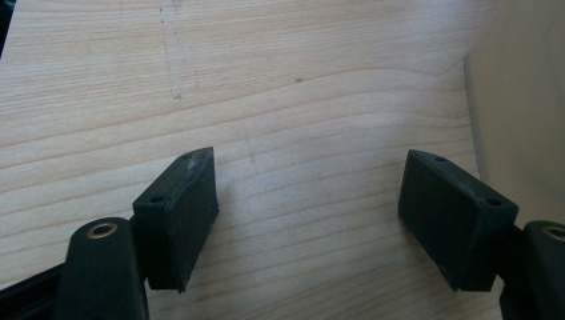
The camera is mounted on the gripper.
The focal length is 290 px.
camera depth of the spot at pixel (x=124, y=236): 2.4 inches
the spot at pixel (x=164, y=128)–the spot at pixel (x=251, y=122) distance: 1.6 inches
distant one of the spot at pixel (x=21, y=155), the spot at pixel (x=177, y=163): the spot at pixel (x=21, y=155)
the spot at pixel (x=431, y=63) distance to camera: 6.2 inches
the spot at pixel (x=21, y=155) → the spot at pixel (x=425, y=150) length: 7.0 inches
the spot at pixel (x=425, y=150) observed depth: 5.2 inches
